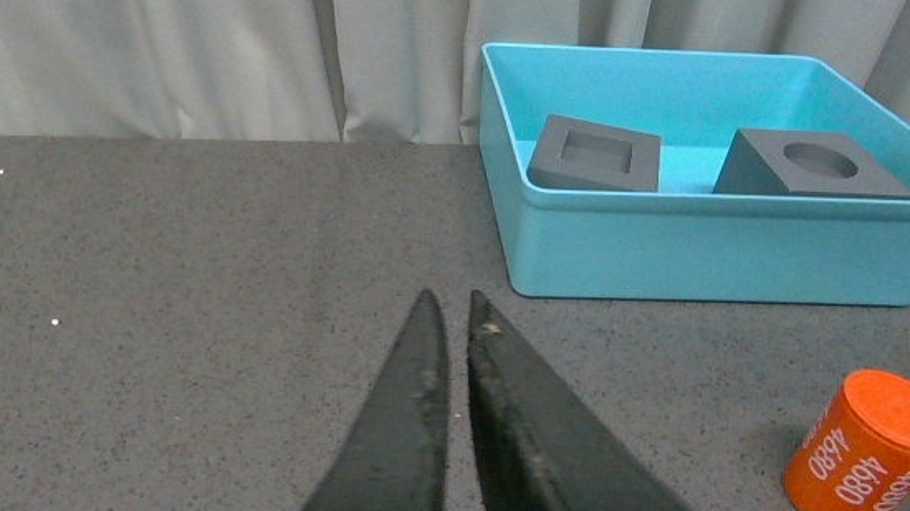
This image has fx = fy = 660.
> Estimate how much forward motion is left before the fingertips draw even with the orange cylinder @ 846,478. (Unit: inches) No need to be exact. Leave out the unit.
5
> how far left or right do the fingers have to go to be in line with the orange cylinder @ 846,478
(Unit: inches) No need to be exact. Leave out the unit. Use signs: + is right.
9
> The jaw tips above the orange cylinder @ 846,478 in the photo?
yes
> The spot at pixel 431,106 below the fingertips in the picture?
no
